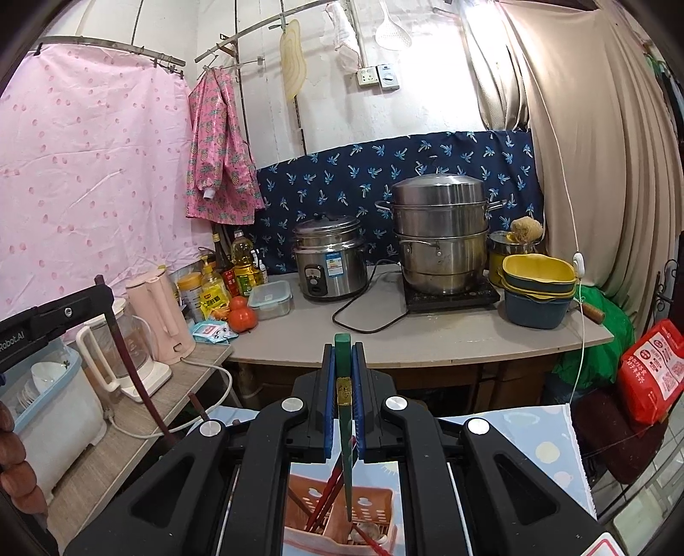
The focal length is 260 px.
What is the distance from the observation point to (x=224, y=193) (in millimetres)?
1016

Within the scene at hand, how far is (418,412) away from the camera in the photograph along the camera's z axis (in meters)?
0.073

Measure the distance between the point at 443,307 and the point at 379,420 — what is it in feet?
2.279

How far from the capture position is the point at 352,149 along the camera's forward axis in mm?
941

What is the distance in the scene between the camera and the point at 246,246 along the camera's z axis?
0.952 metres

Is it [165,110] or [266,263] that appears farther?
[266,263]

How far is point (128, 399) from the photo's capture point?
458 millimetres

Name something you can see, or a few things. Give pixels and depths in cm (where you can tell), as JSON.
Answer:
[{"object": "green chopstick", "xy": [345, 449]}, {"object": "light blue patterned cloth", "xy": [535, 441], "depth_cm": 30.6}]

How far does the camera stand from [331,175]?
0.998m

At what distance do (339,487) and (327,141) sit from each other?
119.1cm

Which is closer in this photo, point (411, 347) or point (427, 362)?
point (427, 362)

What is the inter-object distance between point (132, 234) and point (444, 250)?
100.7 centimetres

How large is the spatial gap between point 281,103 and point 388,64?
1.716 feet

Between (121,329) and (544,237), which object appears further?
(544,237)

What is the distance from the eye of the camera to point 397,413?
0.073 m

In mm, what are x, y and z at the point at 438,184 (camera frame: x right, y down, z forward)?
(233, -256, 592)

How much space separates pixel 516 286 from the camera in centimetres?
54.5

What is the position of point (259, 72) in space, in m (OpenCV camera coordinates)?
(-0.419, -1.067, 0.937)
